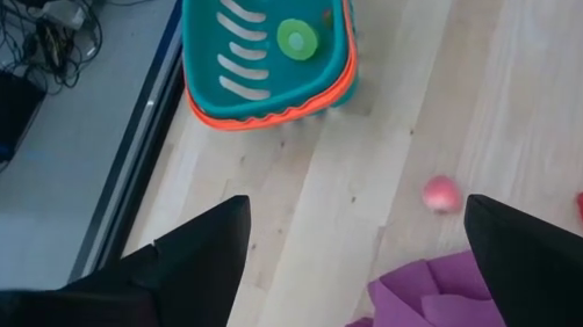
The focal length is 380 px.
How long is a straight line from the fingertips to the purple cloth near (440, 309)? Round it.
18 centimeters
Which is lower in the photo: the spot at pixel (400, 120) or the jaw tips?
the jaw tips
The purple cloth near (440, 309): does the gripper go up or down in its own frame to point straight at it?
down
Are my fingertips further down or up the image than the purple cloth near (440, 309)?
up
